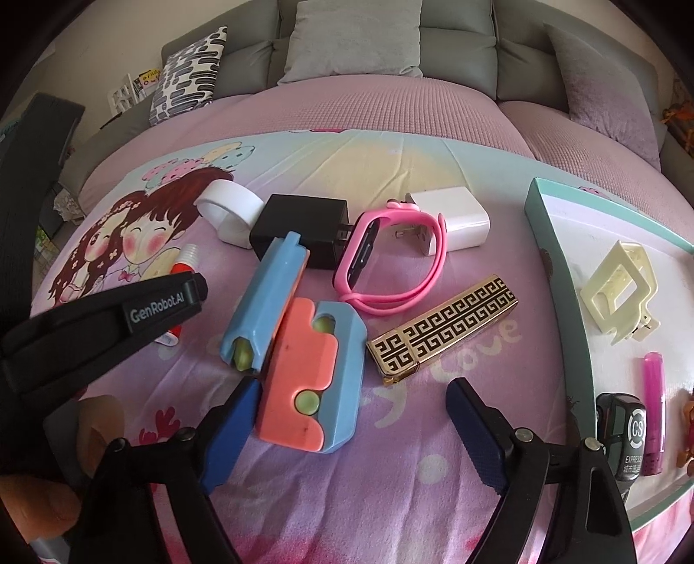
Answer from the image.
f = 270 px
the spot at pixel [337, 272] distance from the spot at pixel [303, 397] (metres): 0.062
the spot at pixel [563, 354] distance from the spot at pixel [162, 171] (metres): 0.489
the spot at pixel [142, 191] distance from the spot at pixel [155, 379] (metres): 0.293
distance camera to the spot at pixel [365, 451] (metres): 0.103
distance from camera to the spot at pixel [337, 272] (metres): 0.132
